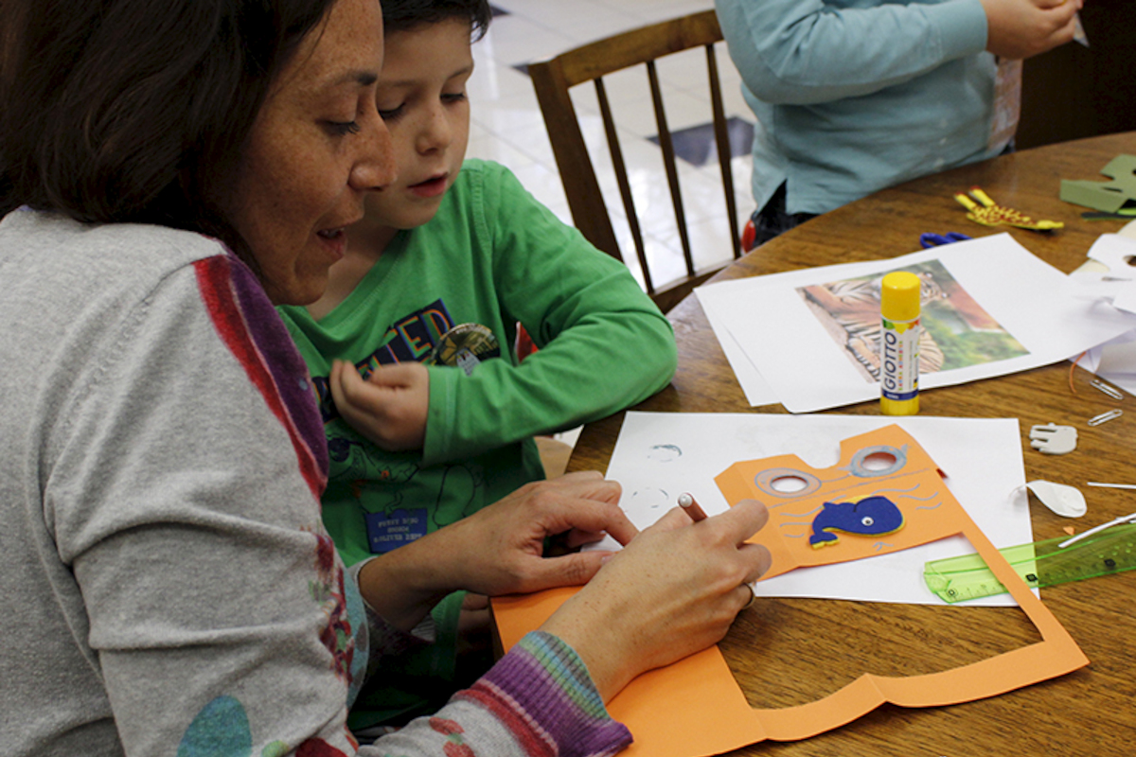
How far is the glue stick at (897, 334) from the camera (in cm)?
91.7
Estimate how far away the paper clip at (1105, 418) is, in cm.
92.1
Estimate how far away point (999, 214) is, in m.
1.316
